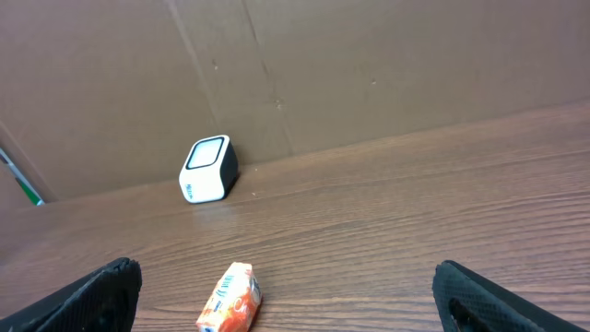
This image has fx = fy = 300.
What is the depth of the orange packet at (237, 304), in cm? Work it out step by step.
Real span ~ 4.6 cm
Edges: (213, 291), (254, 314)
Apparent span = sqrt((254 - 213)**2 + (314 - 291)**2) = 47 px
Distance = focal length * real span / apparent span = 300 * 4.6 / 47 = 29.4 cm
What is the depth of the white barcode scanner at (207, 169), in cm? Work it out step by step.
Real span ~ 11.7 cm
Edges: (179, 175), (237, 163)
Apparent span = sqrt((237 - 179)**2 + (175 - 163)**2) = 59 px
Distance = focal length * real span / apparent span = 300 * 11.7 / 59 = 59.5 cm
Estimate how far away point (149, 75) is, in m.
0.64
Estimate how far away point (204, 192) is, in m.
0.57
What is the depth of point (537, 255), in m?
0.28
